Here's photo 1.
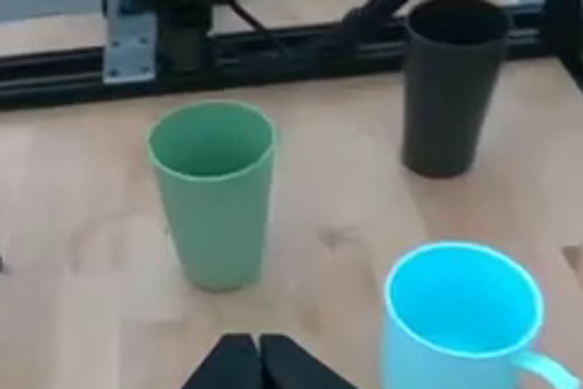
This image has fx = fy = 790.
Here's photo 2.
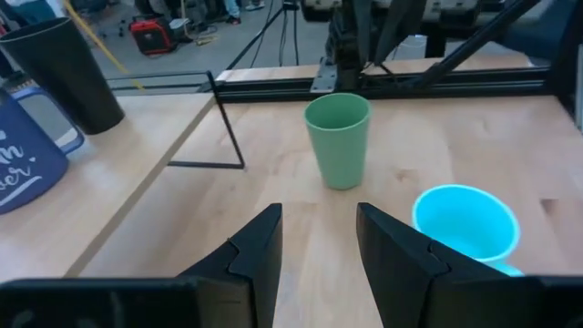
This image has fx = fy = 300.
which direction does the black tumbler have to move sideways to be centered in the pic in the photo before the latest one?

Left.

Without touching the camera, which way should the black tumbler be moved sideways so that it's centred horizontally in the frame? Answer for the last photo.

Right.

